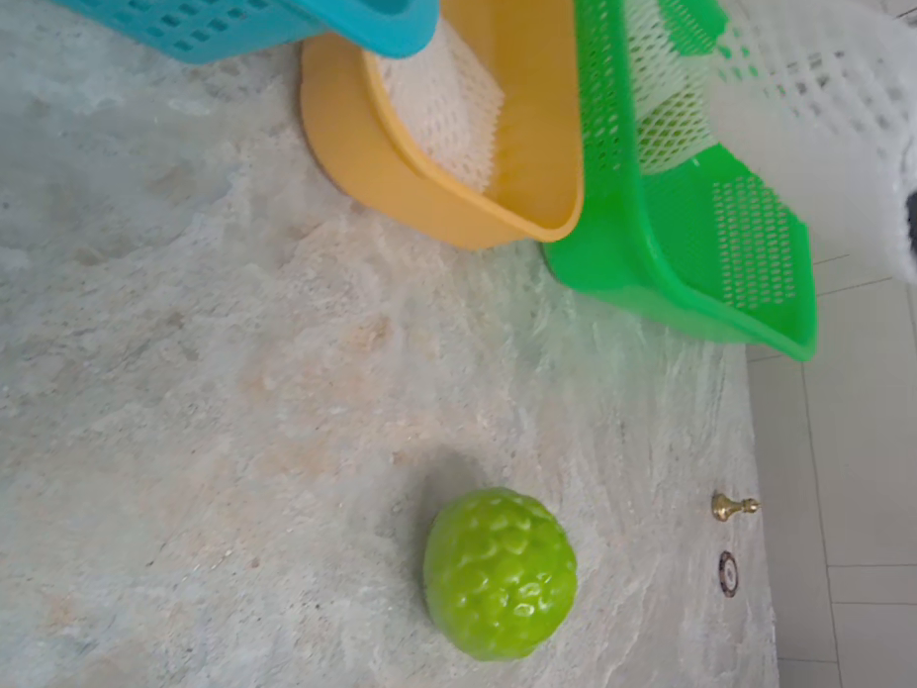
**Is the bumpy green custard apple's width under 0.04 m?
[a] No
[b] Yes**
[a]

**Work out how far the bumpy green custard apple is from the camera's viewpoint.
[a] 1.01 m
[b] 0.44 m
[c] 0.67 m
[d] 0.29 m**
[d]

